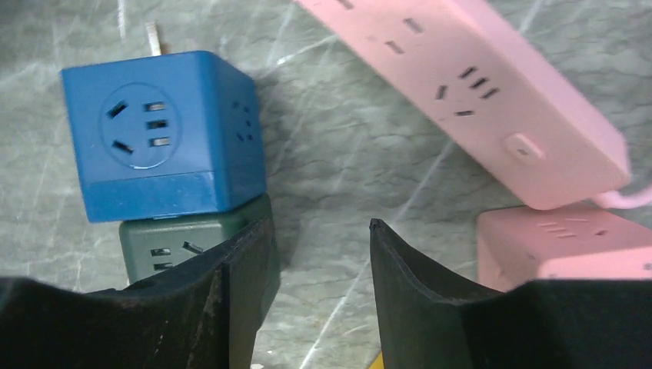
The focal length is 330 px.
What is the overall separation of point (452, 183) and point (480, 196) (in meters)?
0.018

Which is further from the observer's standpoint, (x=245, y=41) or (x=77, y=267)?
(x=77, y=267)

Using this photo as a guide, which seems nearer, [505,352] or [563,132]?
[505,352]

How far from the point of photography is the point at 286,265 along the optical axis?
0.202 meters

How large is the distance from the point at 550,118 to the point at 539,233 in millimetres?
52

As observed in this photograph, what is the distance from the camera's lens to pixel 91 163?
0.406 ft

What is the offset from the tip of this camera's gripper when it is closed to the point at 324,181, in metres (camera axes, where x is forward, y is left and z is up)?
(0.038, -0.001, 0.019)

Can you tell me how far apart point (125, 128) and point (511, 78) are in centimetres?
14.6

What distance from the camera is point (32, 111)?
18.5 centimetres

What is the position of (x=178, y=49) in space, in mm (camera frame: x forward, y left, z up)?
(173, 80, 69)

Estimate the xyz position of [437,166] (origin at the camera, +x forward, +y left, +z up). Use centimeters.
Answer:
(18.2, -5.7, 0.9)

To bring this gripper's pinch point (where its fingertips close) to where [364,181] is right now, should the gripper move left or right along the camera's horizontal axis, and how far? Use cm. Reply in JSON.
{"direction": "right", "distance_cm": 2.4}

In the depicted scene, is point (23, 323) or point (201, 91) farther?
point (201, 91)

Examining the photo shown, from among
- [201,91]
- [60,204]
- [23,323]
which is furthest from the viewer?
[60,204]

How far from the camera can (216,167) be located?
12.3 cm

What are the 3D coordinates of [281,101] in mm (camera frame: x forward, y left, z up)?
(177, 27, 43)

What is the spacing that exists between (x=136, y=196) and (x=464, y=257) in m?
0.172

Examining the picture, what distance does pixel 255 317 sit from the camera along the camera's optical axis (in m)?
0.116

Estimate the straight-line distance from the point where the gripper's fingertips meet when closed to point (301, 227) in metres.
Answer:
0.048

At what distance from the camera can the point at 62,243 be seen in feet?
0.674

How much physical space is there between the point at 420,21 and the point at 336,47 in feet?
0.171

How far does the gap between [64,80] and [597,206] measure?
24.3cm

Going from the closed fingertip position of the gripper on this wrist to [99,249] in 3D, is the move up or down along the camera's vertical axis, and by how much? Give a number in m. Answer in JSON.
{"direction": "down", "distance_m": 0.023}

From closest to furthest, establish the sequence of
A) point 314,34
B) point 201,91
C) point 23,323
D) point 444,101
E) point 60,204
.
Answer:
point 23,323
point 201,91
point 444,101
point 314,34
point 60,204

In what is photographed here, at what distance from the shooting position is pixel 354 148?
7.16 inches

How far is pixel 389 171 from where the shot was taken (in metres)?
0.184

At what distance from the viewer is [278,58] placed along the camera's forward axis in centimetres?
17.2
